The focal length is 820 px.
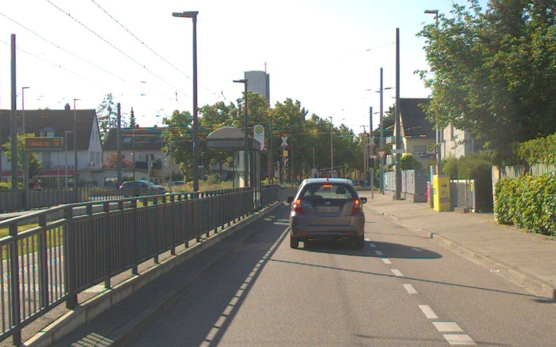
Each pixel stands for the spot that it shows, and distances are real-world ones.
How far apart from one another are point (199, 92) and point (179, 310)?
29.0 feet

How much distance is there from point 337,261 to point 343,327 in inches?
271

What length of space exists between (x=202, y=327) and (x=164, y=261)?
4465 millimetres

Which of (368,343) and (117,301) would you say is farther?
(117,301)

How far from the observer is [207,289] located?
11408 millimetres

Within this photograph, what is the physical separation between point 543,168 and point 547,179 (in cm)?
105

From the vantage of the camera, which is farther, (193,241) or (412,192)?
(412,192)

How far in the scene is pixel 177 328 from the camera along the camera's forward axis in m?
8.44

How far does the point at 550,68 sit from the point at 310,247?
29.9ft

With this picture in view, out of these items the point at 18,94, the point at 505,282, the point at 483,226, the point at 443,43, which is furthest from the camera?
the point at 18,94

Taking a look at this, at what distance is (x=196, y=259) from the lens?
14.4 m

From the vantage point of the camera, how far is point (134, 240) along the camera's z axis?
10856mm

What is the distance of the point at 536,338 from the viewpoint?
7.81m

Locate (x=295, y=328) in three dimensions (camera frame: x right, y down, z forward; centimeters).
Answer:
(18, 152, 845)

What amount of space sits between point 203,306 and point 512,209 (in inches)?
578

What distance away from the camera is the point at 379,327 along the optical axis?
848cm

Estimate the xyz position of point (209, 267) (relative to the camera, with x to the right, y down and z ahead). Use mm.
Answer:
(-1072, 1429, 13144)

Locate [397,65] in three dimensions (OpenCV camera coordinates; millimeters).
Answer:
(7971, -6870, 54289)

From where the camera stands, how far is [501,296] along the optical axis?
10.6 meters

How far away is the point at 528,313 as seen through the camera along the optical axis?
367 inches

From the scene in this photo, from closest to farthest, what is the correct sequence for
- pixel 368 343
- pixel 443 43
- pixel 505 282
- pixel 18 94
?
pixel 368 343
pixel 505 282
pixel 443 43
pixel 18 94

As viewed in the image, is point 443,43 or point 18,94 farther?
point 18,94

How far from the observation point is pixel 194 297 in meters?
10.6
